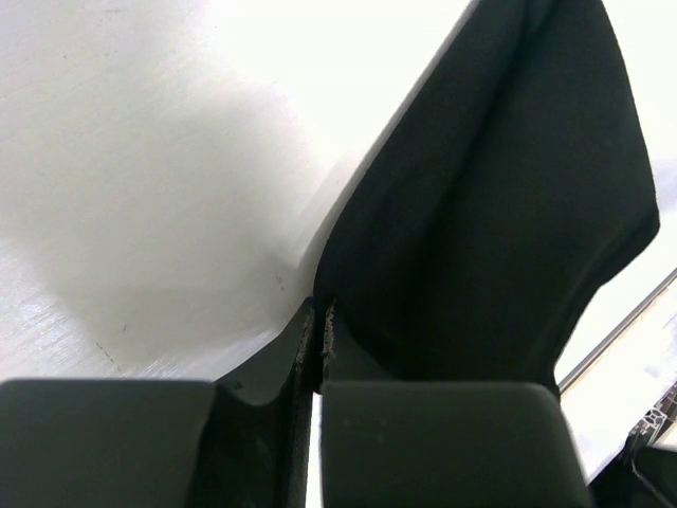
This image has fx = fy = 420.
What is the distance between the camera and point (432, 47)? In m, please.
It's 0.120 m away.
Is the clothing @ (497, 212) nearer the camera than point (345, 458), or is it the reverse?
The nearer one is point (345, 458).
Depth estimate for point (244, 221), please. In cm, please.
Maybe 11.8 cm.
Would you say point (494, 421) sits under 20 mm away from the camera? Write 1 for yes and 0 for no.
0
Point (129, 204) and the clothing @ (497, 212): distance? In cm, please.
The distance is about 13.4 cm.
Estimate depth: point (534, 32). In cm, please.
It's roughly 13.4 cm from the lens.
